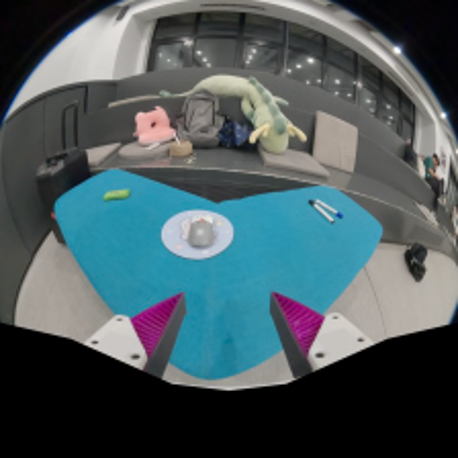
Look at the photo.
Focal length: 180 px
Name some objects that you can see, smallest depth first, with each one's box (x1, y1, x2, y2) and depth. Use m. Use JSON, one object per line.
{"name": "gray computer mouse", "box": [188, 221, 215, 247], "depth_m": 0.440}
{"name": "round light blue mat", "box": [162, 209, 233, 260], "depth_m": 0.478}
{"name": "green object", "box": [104, 188, 131, 200], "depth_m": 0.590}
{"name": "gray cushion", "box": [86, 143, 121, 168], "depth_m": 0.925}
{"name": "green dragon plush toy", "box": [159, 76, 307, 153], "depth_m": 0.976}
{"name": "gray cushion", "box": [119, 141, 170, 159], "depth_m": 0.991}
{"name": "gray backpack", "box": [176, 90, 225, 147], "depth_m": 1.078}
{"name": "gray cushion", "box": [258, 145, 329, 178], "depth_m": 1.101}
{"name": "pink plush toy", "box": [133, 106, 176, 145], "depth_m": 1.119}
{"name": "dark blue bag", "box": [219, 117, 254, 149], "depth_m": 1.130}
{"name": "gray cushion", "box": [313, 112, 358, 172], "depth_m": 1.206}

